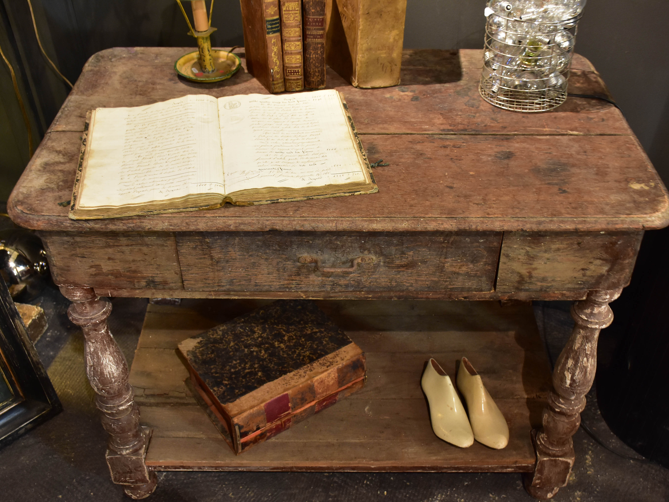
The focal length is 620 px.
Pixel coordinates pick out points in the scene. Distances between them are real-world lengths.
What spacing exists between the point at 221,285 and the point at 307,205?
216mm

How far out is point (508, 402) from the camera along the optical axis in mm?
1419

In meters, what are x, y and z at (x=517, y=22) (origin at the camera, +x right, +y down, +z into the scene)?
(0.35, -0.43, 1.16)

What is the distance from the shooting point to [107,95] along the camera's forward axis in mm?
1237

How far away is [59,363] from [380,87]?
3.80 feet

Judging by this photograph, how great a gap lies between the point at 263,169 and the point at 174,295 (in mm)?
267

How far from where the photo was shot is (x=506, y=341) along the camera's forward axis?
156cm

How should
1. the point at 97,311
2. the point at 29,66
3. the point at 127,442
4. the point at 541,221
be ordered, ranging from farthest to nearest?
1. the point at 29,66
2. the point at 127,442
3. the point at 97,311
4. the point at 541,221

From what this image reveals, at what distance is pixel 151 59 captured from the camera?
1.37 metres

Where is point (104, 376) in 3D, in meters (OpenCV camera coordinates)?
(-0.42, 0.23, 1.15)

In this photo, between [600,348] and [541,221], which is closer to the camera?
[541,221]

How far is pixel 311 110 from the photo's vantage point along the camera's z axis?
1150 mm

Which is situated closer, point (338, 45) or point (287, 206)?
point (287, 206)

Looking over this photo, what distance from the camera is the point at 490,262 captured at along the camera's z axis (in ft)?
3.27

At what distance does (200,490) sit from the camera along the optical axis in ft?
4.65

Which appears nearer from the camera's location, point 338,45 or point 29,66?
point 338,45

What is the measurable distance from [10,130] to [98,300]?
1105 millimetres

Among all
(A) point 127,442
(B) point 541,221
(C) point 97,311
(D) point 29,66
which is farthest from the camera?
(D) point 29,66

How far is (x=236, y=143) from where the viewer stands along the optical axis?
105 cm

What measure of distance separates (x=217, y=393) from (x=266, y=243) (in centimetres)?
47

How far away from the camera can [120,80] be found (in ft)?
4.23

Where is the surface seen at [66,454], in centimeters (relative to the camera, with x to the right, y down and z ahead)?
(-64, 49, 150)

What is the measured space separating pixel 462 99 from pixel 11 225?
1.62m
